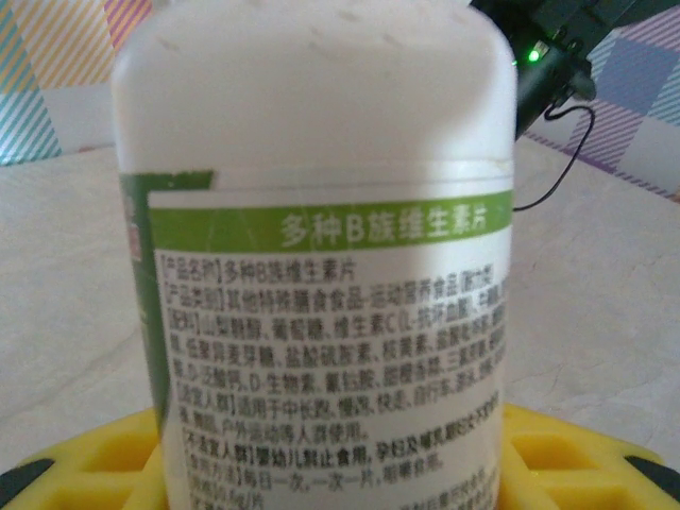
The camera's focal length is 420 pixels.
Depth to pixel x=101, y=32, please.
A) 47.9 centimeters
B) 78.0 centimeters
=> A) 47.9 centimeters
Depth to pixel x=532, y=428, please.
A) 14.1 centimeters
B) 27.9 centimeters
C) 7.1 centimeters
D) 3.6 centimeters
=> C) 7.1 centimeters
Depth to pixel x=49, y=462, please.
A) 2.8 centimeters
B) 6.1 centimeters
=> B) 6.1 centimeters
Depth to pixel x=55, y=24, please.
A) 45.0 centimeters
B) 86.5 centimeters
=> A) 45.0 centimeters
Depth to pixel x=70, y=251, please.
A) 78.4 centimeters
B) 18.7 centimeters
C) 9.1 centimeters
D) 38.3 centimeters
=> D) 38.3 centimeters
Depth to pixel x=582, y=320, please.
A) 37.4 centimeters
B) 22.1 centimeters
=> A) 37.4 centimeters
